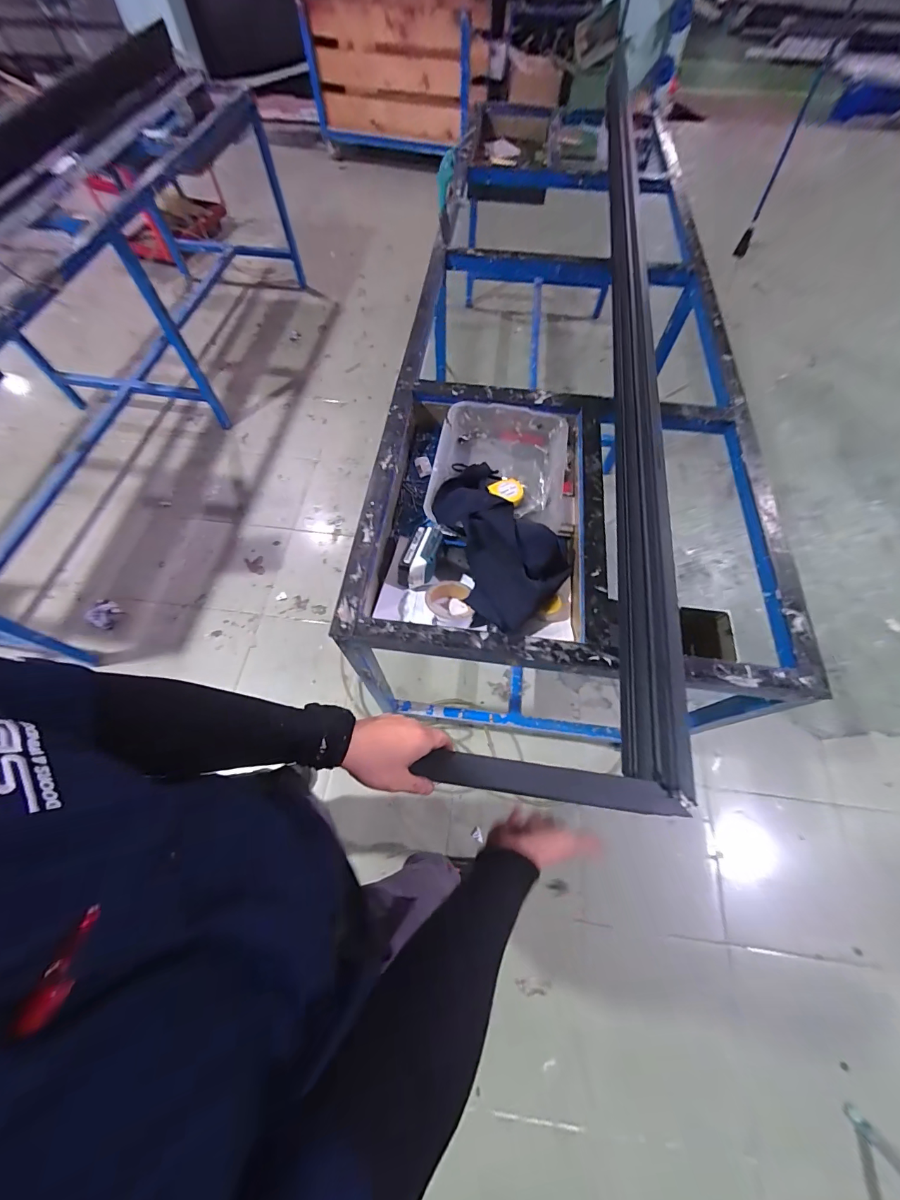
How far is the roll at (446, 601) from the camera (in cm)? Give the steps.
Opposite edges: (425, 594), (469, 594)
Real size ≈ 8.3 cm
Apparent size = 469 − 425 = 44 px
Focal length ≈ 410 px
Depth = focal length × real size / apparent size = 410 × 8.3 / 44 = 77.3 cm
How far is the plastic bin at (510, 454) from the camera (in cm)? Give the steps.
Opposite edges: (432, 468), (568, 468)
Real size ≈ 31.1 cm
Apparent size = 568 − 432 = 136 px
Depth = focal length × real size / apparent size = 410 × 31.1 / 136 = 93.8 cm
